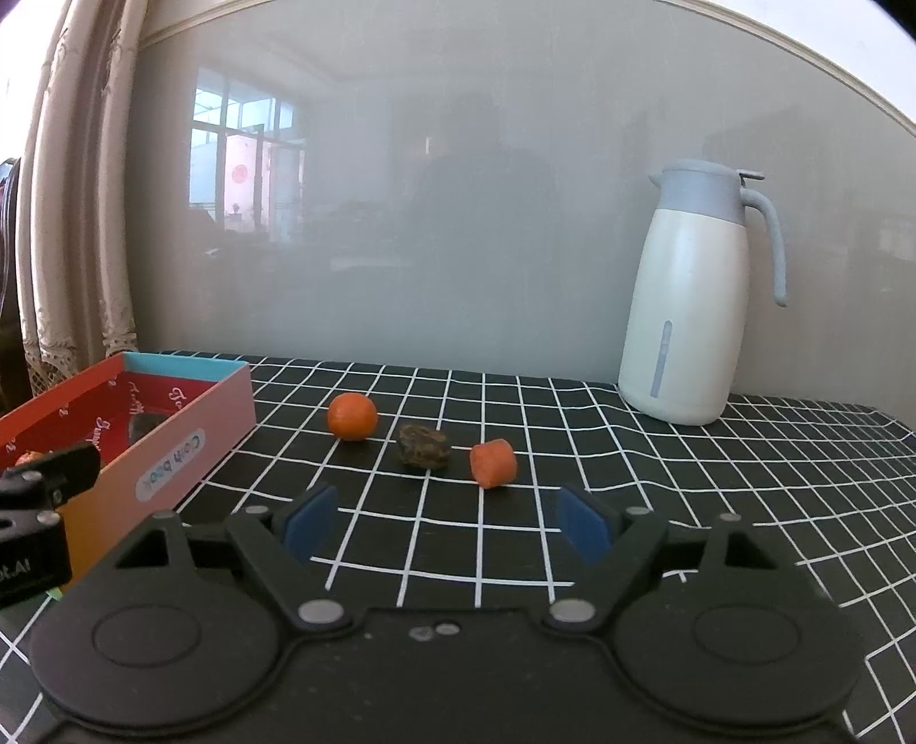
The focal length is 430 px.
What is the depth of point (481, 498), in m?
0.281
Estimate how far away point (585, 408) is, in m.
0.416
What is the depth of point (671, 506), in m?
0.267
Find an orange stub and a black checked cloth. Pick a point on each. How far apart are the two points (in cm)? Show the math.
Orange stub: pixel (493, 464), depth ~ 27.9 cm
Black checked cloth: pixel (672, 498), depth ~ 27.6 cm
Offset in the image plane ~ 13.8 cm
Depth offset = 27.9 - 27.6 = 0.3 cm
Straight-line distance = sqrt(offset in the image plane**2 + depth offset**2) = sqrt(13.8**2 + 0.3**2) = 13.8 cm
